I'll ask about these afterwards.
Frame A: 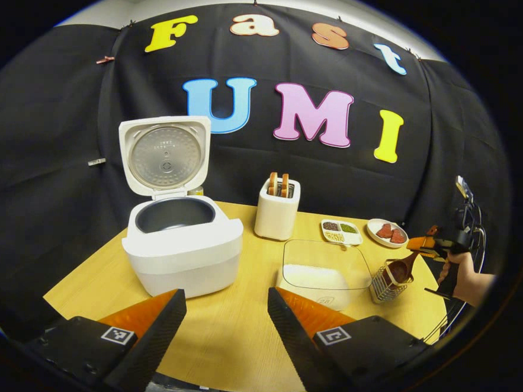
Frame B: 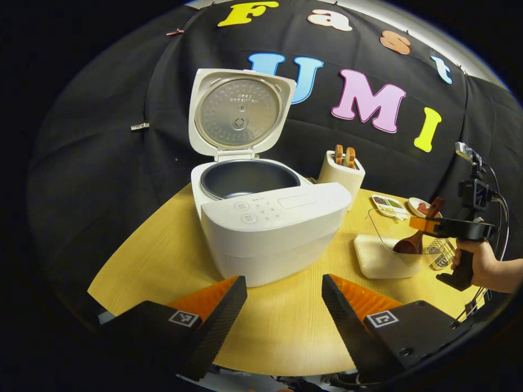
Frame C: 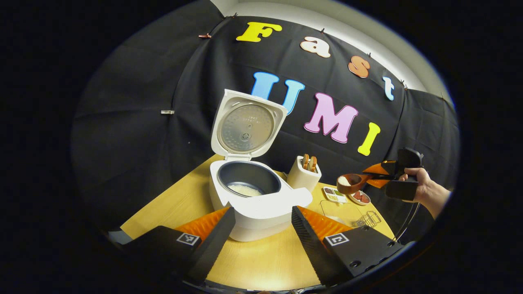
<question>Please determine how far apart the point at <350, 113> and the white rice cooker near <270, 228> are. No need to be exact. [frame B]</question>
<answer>approx. 29 inches</answer>
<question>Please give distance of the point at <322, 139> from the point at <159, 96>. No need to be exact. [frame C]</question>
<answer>approx. 43 inches</answer>
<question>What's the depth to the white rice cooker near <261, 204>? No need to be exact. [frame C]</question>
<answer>approx. 9 inches</answer>
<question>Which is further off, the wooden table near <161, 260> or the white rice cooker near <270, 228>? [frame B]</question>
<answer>the wooden table</answer>
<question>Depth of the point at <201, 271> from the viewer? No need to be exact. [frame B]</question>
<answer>approx. 11 inches</answer>
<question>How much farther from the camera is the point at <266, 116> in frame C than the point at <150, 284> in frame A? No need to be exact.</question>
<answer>6 inches</answer>
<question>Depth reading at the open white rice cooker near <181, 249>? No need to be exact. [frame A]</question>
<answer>approx. 10 inches</answer>
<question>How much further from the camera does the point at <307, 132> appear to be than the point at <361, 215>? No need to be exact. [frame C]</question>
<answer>approx. 12 inches</answer>
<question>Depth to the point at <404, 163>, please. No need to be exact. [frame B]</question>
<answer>approx. 26 inches</answer>
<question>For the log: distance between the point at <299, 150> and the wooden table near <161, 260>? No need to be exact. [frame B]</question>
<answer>approx. 28 inches</answer>
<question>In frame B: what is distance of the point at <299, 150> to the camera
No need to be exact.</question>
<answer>approx. 29 inches</answer>
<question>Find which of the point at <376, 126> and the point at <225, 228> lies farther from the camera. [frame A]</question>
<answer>the point at <376, 126></answer>
